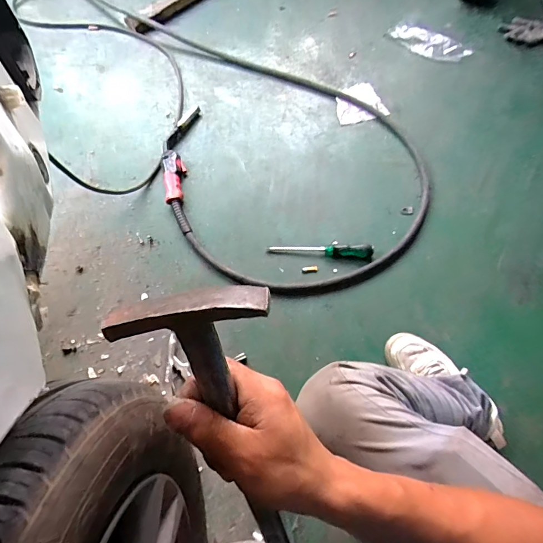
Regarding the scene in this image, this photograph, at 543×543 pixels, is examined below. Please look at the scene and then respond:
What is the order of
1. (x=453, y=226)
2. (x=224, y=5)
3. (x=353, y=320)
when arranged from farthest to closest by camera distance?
(x=224, y=5) > (x=453, y=226) > (x=353, y=320)

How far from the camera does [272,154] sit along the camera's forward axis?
114.0 centimetres

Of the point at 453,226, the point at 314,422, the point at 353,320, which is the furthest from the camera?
the point at 453,226

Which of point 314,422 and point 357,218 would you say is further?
point 357,218

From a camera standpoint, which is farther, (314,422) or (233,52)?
(233,52)

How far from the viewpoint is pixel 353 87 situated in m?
1.317

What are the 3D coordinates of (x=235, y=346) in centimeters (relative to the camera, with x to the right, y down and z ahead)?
(-7.9, 16.6, 86.9)

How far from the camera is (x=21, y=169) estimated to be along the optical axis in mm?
274

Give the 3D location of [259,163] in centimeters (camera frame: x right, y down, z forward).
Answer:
(-3.2, -30.7, 112.3)

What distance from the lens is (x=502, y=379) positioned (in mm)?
842

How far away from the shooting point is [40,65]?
135.1 centimetres

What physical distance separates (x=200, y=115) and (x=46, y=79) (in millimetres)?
544

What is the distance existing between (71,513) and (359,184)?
980 millimetres

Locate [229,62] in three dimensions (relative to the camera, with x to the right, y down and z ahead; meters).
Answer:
(-0.144, -0.719, 1.369)

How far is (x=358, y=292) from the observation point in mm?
913

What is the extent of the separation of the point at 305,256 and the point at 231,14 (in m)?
1.132

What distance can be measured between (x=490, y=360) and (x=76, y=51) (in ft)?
5.275

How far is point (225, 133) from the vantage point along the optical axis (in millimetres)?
1193

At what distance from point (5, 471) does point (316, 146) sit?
1.072m

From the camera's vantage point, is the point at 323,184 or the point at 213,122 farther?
the point at 213,122

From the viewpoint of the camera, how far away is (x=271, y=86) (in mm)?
1298

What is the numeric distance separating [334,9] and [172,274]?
1.296 metres

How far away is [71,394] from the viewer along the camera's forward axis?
0.366 meters
